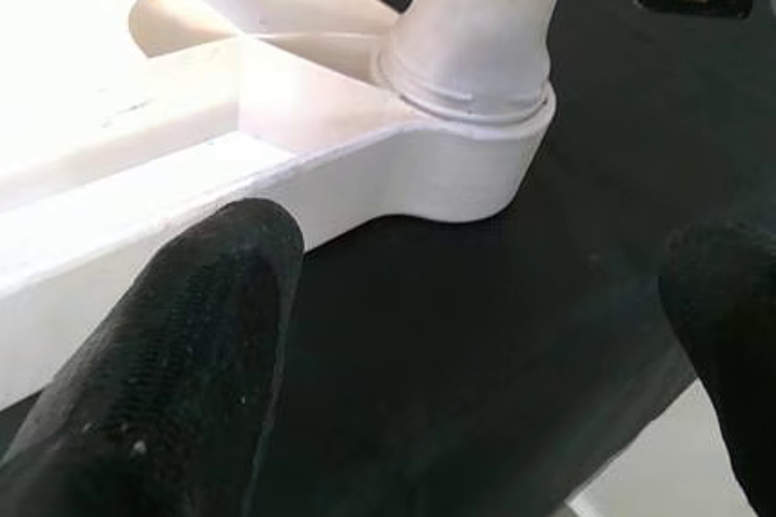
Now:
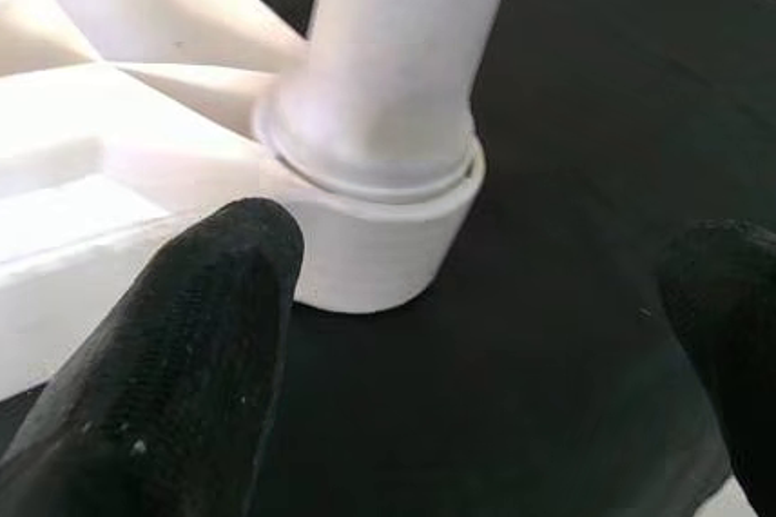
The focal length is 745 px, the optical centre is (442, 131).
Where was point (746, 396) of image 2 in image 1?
on the gripper
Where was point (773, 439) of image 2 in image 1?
on the gripper
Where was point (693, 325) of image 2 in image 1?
on the gripper
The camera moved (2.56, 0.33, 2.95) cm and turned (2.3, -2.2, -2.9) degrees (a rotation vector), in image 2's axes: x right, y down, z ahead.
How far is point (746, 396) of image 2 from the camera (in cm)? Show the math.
In image 1: it moves with the camera, so can't triangulate
Depth by eye ≈ 8.2 cm
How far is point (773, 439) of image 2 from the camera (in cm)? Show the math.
In image 1: it moves with the camera, so can't triangulate
Depth by eye ≈ 7.7 cm
